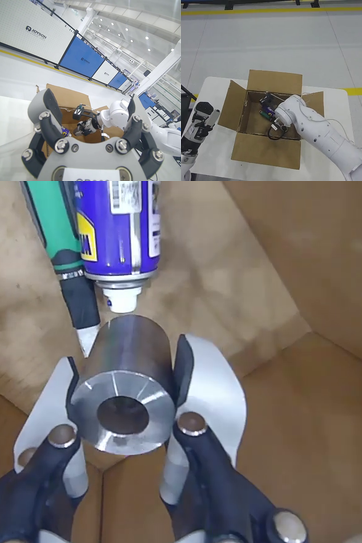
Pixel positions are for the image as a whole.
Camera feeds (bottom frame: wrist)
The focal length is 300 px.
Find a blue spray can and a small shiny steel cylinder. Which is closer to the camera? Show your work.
Blue spray can: pixel (117, 189), depth ~ 14.2 cm
Small shiny steel cylinder: pixel (125, 398), depth ~ 10.4 cm
Comparison: 10.4 < 14.2
Answer: small shiny steel cylinder
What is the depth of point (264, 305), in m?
0.220
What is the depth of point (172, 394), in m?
0.100
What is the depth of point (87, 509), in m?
0.238
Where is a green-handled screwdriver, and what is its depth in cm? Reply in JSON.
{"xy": [45, 201], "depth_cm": 15.9}
